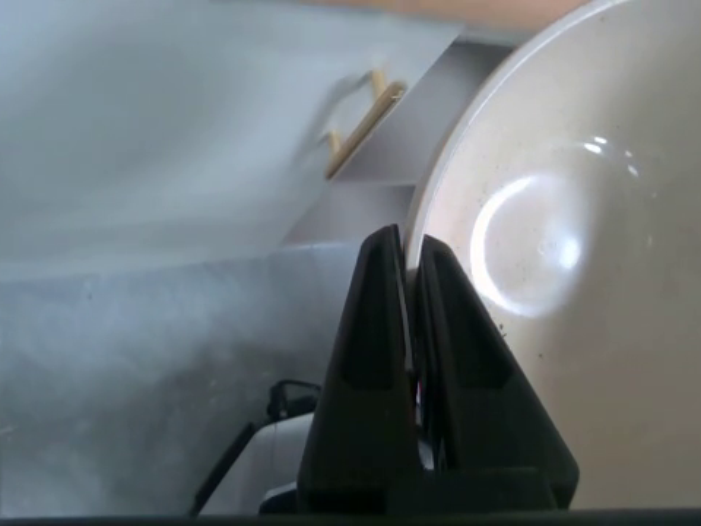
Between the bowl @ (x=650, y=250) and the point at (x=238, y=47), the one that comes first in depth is the bowl @ (x=650, y=250).
